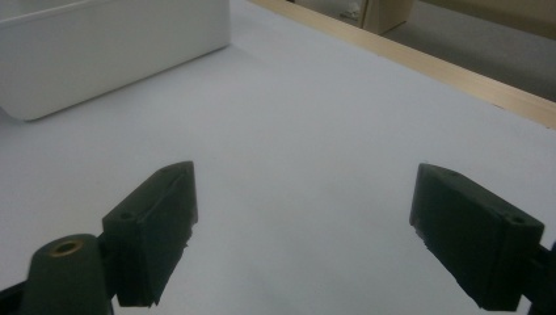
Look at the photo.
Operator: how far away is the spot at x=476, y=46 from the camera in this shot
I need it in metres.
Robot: 1.754 metres
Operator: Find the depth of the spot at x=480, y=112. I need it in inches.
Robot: 11.4 inches
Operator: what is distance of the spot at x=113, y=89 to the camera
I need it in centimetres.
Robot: 31.7 centimetres
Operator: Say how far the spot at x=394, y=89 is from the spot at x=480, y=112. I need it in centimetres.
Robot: 8.7 centimetres
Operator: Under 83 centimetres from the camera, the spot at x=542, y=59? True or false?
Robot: false
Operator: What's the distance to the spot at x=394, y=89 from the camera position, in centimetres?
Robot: 31.7 centimetres
